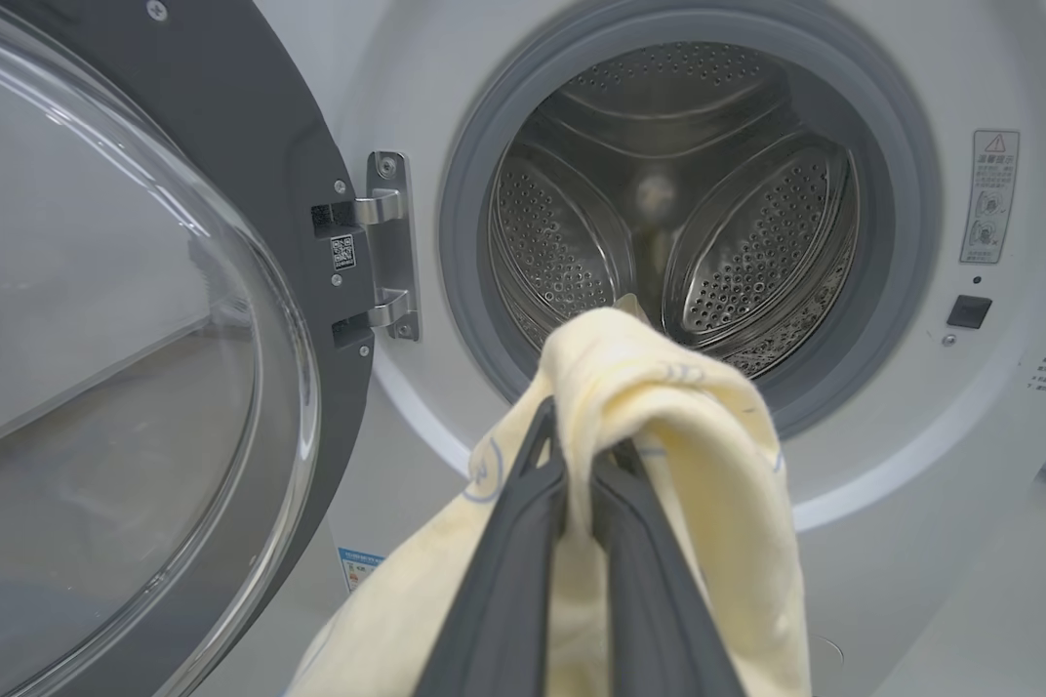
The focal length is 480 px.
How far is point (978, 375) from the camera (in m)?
0.326
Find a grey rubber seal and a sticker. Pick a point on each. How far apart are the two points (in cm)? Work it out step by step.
Grey rubber seal: pixel (799, 32), depth ≈ 24.2 cm
Sticker: pixel (994, 144), depth ≈ 26.2 cm
Gap in the image plane ≈ 13.0 cm
Depth gap = 26.2 − 24.2 = 2.0 cm
Total distance = √(gap in the image plane² + depth gap²) = √(13.0² + 2.0²) = 13.2 cm
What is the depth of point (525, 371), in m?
0.356
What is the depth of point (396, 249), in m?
0.309
